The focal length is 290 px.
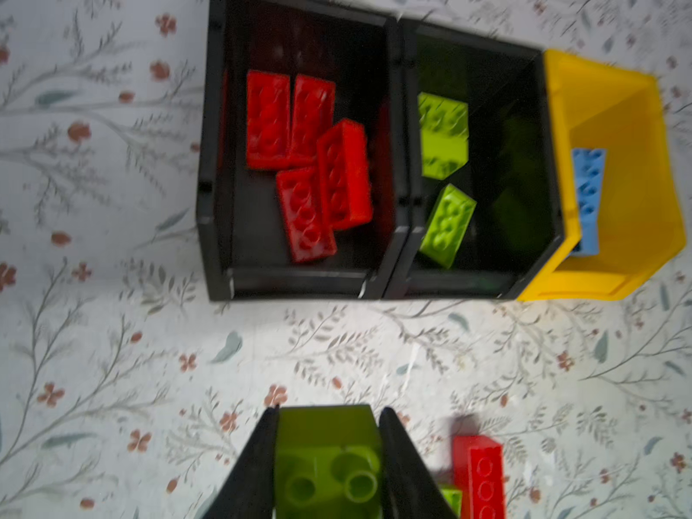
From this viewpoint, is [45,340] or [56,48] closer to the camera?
[45,340]

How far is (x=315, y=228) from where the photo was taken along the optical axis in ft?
0.710

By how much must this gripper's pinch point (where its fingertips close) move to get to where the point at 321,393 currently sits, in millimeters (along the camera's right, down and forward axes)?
(-13, 48, 132)

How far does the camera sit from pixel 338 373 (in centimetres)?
23.3

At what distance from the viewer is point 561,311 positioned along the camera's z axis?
305mm

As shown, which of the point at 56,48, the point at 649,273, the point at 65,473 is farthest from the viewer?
the point at 649,273

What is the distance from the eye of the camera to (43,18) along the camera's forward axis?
7.89 inches

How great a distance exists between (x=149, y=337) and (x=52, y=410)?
0.068m

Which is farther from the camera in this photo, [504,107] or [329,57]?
[504,107]

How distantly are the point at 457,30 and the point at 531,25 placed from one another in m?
0.216

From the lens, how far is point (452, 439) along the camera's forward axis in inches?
10.03

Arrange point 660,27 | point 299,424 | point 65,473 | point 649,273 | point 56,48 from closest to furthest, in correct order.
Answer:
1. point 299,424
2. point 65,473
3. point 56,48
4. point 649,273
5. point 660,27

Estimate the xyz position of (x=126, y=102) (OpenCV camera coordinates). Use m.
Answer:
(-0.169, -0.112, 0.211)

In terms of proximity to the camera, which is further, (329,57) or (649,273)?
(649,273)

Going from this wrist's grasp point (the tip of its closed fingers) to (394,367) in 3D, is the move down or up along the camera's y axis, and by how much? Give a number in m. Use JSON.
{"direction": "down", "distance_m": 0.035}

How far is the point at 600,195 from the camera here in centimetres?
28.9

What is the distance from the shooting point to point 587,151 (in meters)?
0.272

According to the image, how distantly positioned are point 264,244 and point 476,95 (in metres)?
0.220

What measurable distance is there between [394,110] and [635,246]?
0.240 m

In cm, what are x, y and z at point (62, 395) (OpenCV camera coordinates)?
(-18.5, 8.3, 17.7)

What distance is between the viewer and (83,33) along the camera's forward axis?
0.681 feet

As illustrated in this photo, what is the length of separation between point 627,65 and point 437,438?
1.558 feet

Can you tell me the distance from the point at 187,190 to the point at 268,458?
0.660 ft

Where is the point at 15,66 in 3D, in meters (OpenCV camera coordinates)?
(-0.237, -0.130, 0.191)

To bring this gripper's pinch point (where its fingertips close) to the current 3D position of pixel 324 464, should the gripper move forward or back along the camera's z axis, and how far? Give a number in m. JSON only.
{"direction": "back", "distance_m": 0.022}

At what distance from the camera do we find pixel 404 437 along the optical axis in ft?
0.267

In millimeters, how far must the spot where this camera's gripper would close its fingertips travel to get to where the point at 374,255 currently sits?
125
